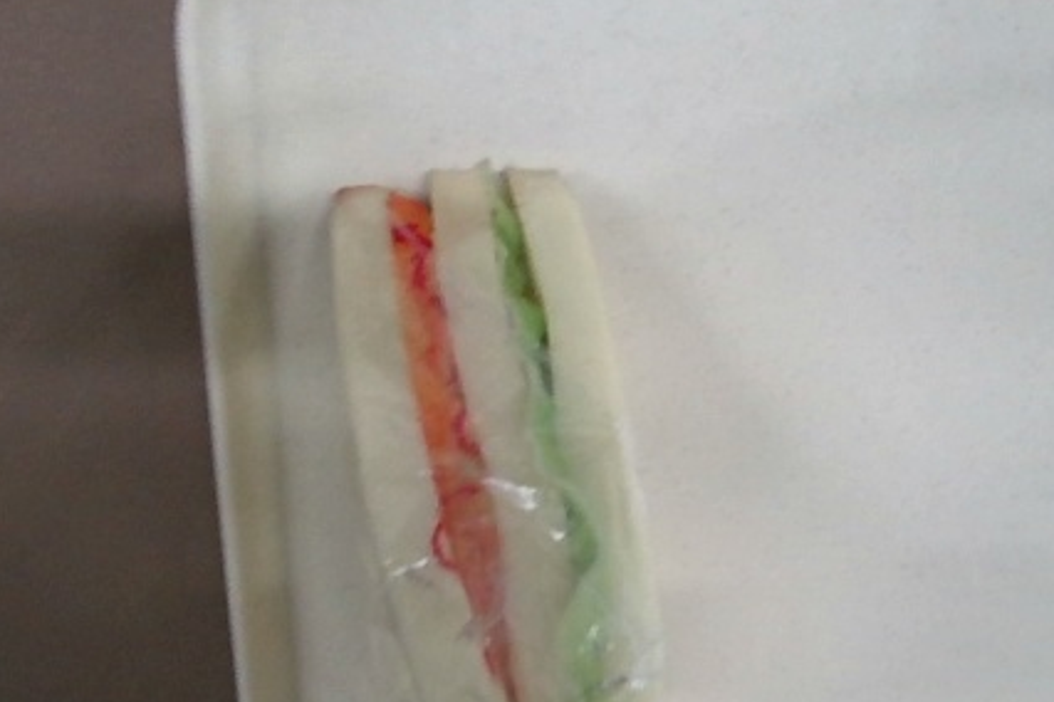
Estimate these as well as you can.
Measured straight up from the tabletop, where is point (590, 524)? 8.0 centimetres.
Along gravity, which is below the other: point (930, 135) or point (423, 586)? Point (930, 135).
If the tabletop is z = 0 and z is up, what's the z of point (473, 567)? 8.2 centimetres.
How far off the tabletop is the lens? 21.4 centimetres.
